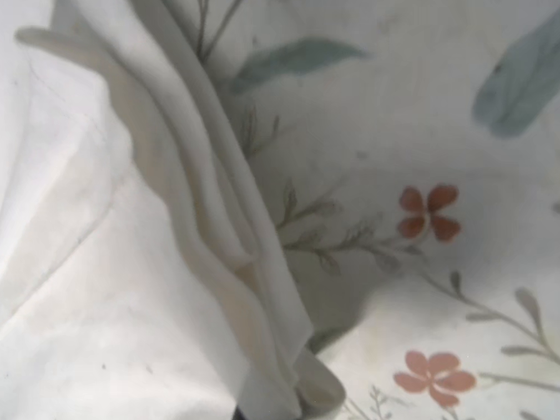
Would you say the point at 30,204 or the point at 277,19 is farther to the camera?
the point at 30,204

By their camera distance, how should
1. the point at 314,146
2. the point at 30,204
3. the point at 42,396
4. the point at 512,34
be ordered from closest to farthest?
the point at 512,34 → the point at 314,146 → the point at 30,204 → the point at 42,396

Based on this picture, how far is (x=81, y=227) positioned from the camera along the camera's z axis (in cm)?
10.7

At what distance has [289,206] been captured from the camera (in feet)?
0.333

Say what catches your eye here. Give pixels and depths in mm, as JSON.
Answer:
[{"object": "shirt", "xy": [14, 229], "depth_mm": 120}]

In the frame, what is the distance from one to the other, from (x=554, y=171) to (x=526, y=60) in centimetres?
2.2

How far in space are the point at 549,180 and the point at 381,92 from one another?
0.038 m

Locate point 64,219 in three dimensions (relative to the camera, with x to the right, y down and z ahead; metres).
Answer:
(-0.064, 0.003, 0.110)

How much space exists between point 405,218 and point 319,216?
22 mm

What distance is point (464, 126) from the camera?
7.9 centimetres

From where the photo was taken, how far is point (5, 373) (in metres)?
0.144

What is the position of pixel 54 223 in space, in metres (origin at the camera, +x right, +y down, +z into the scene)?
(-0.069, 0.004, 0.112)

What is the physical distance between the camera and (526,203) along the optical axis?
8.0cm

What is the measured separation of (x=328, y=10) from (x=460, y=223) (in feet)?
0.176

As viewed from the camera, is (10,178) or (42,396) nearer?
(10,178)

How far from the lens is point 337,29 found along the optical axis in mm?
81

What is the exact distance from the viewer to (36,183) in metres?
0.109

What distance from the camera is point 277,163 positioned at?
9.8 cm
